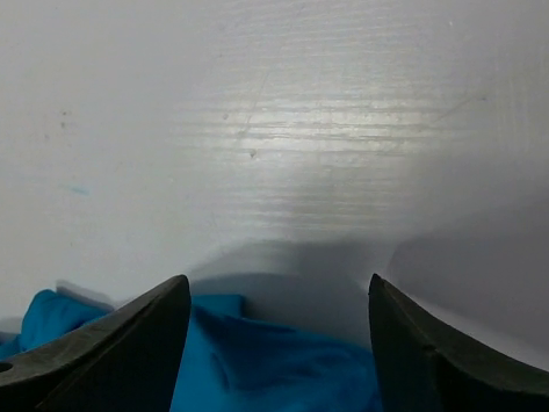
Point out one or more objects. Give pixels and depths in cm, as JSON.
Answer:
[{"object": "scuffed white table", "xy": [284, 93], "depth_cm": 15.8}]

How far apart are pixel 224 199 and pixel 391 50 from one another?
0.082 meters

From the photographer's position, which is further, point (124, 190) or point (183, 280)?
point (124, 190)

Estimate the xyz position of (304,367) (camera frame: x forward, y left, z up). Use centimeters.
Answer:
(15.8, -1.1, -5.7)

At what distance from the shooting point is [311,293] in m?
0.169

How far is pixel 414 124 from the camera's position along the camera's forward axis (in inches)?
5.45

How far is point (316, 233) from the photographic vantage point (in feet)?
0.534

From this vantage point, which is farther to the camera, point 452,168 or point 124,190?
point 124,190

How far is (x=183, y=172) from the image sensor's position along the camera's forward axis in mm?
187

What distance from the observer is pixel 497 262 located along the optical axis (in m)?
0.135

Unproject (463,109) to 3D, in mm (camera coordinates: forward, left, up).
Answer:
(131, -55, 28)

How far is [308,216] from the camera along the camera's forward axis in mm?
163

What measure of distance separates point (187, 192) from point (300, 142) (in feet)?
0.182

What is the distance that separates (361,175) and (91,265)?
148 millimetres

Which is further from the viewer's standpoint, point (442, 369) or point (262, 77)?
point (262, 77)

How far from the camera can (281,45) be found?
15.5 cm

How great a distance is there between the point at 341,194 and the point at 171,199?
0.076 m

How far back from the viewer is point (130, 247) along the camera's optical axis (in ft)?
0.696
